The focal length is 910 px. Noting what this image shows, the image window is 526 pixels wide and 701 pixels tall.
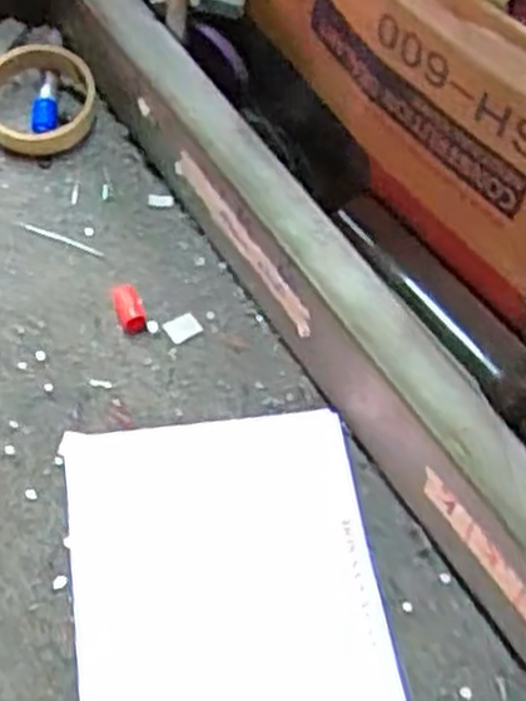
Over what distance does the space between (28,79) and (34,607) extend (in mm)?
414

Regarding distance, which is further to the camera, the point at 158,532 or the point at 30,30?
the point at 30,30

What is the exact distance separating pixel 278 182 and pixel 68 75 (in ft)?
0.782

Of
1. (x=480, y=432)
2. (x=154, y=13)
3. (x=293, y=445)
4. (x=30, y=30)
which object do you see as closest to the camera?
(x=480, y=432)

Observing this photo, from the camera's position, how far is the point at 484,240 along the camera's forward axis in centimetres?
56.5

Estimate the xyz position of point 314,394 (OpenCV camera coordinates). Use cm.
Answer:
(3.2, 2.7, 59.0)

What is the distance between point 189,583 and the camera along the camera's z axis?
0.525m

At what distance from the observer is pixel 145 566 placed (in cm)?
52.5

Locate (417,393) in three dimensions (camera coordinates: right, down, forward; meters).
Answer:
(0.084, 0.022, 0.517)

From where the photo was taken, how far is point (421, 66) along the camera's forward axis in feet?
1.679

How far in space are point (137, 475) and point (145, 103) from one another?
0.264 meters

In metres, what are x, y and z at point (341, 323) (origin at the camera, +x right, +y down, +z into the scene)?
(0.045, -0.017, 0.542)

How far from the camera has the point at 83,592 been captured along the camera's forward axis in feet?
1.677

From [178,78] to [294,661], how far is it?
0.380 meters

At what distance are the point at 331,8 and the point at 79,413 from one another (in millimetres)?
306

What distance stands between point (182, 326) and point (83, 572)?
6.83 inches

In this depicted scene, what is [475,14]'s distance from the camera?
45.9 cm

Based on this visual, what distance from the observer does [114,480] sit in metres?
0.545

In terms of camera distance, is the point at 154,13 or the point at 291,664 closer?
the point at 291,664

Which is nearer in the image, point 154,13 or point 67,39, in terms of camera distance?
point 154,13

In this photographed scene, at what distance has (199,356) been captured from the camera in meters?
0.601

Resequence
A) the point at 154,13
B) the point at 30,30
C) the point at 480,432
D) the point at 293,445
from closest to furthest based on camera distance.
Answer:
the point at 480,432
the point at 293,445
the point at 154,13
the point at 30,30

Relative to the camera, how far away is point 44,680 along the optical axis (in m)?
0.485
